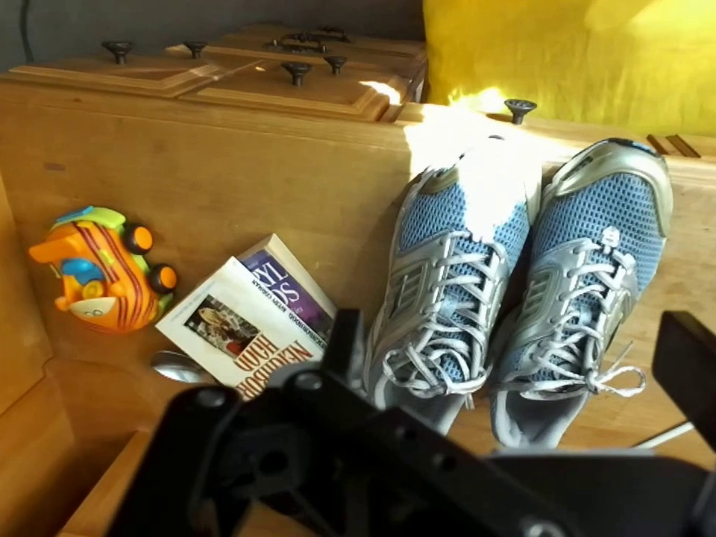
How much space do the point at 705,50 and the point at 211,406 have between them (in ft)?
2.152

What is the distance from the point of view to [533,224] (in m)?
0.424

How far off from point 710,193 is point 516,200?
0.159 m

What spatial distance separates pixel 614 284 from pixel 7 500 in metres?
0.618

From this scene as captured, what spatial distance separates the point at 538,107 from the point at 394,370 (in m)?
0.385

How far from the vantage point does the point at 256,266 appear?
1.610ft

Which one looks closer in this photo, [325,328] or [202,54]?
[325,328]

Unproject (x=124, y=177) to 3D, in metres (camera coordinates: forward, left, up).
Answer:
(0.511, 0.208, 0.081)

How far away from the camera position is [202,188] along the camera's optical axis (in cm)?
49.9

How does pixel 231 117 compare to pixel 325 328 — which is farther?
pixel 325 328

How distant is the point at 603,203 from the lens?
37.6 cm

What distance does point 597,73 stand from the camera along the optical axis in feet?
1.911

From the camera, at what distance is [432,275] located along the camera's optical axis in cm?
40.3

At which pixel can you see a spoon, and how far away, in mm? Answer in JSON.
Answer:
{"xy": [177, 368], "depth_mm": 590}

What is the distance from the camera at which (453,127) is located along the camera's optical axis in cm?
46.0

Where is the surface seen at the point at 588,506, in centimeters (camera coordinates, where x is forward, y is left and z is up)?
(8.1, -3.5, -3.6)

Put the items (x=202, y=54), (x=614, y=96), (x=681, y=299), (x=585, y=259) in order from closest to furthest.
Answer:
(x=585, y=259) < (x=681, y=299) < (x=614, y=96) < (x=202, y=54)

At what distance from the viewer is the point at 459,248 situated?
40.2cm
